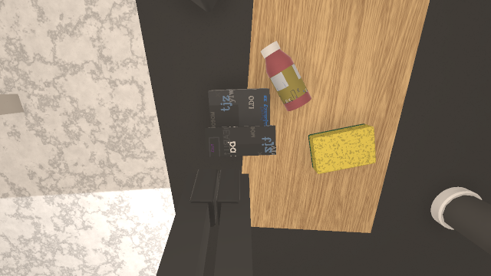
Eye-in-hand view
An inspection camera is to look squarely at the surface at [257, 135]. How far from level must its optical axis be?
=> approximately 80°
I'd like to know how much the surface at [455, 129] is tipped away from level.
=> approximately 0°
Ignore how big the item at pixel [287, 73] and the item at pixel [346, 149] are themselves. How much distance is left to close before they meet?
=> approximately 6.6 centimetres
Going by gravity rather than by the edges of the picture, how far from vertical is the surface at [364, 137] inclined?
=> approximately 90°
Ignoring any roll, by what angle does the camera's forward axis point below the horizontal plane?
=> approximately 76°
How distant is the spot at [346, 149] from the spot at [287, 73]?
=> approximately 17.5 centimetres
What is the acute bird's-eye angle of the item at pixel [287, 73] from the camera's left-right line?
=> approximately 59°
